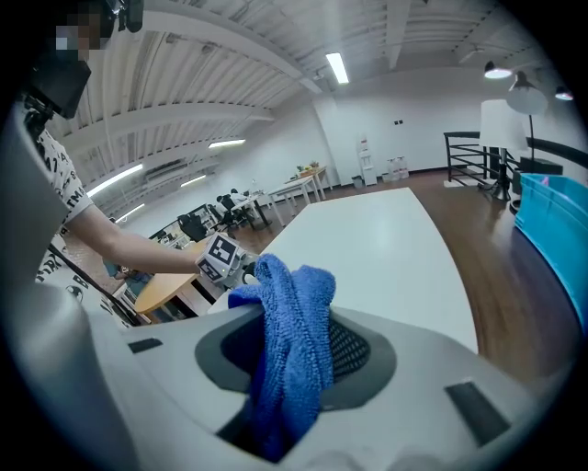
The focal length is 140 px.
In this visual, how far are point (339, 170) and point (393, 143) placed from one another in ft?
5.27

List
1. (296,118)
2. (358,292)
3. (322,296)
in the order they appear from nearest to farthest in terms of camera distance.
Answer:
(322,296), (358,292), (296,118)

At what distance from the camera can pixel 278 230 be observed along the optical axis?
2.94 meters

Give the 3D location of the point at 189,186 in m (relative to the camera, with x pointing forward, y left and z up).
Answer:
(4.756, 4.413, 1.941)

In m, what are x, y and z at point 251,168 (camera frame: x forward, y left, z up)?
(4.703, 1.644, 2.369)

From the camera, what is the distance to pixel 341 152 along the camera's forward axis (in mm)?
3292

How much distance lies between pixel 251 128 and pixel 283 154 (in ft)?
5.03

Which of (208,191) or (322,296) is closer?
(322,296)

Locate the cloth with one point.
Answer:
(292, 330)

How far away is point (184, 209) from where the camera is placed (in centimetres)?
466.0

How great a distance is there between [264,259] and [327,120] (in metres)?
4.20

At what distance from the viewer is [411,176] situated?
2782 millimetres

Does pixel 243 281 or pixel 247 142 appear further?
pixel 247 142

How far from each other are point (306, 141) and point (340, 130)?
103.9 cm

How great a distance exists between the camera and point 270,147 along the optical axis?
4.07 m

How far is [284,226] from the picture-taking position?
2.99 metres

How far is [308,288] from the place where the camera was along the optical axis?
0.07 meters

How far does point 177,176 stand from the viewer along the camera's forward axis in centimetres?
399.9
